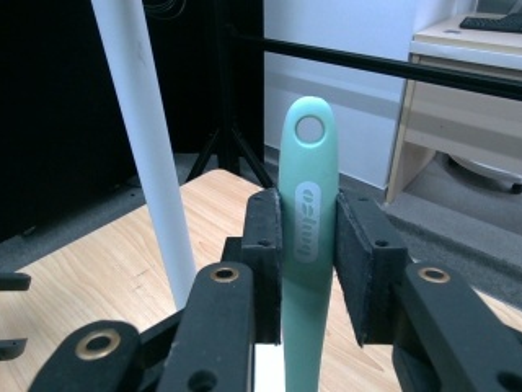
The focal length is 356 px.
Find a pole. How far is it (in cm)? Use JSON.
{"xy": [145, 154], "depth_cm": 17.4}
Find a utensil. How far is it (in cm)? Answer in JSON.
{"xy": [307, 237], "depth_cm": 10.5}
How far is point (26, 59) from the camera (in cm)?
118.7
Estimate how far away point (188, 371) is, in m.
0.048
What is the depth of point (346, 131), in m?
1.601
